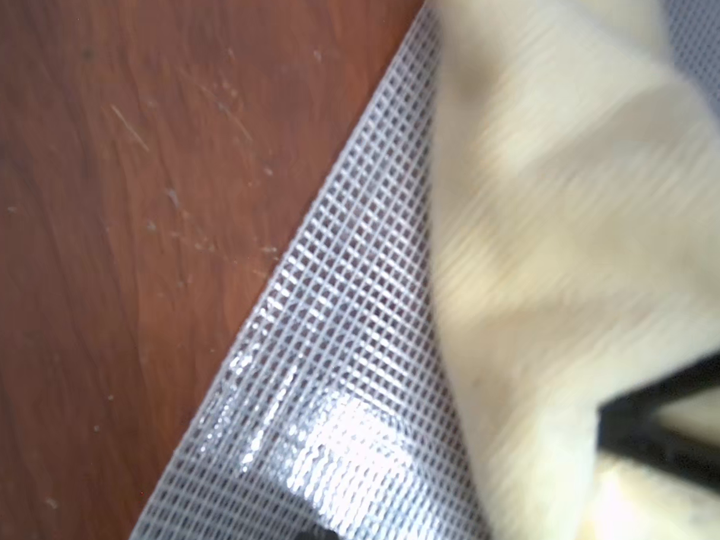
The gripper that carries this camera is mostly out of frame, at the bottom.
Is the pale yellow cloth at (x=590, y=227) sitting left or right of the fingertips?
Right, judging by the image.

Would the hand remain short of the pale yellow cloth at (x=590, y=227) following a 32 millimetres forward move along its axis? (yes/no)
no

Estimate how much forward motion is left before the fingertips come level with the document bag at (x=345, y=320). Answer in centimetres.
About 2.4 centimetres.

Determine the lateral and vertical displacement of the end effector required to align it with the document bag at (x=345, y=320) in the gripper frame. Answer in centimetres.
Go 0.6 centimetres right and 4.2 centimetres up.

